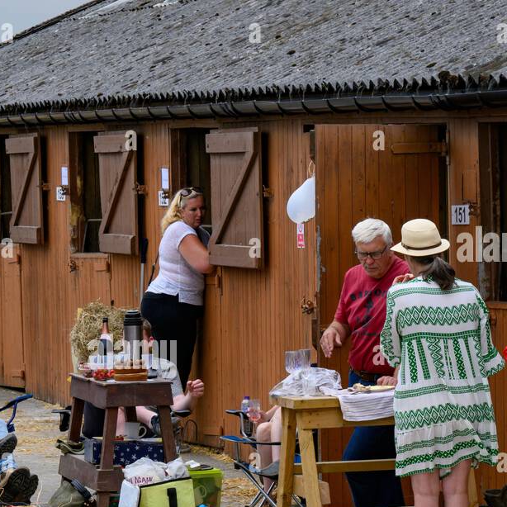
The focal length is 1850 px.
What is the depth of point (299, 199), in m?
11.953
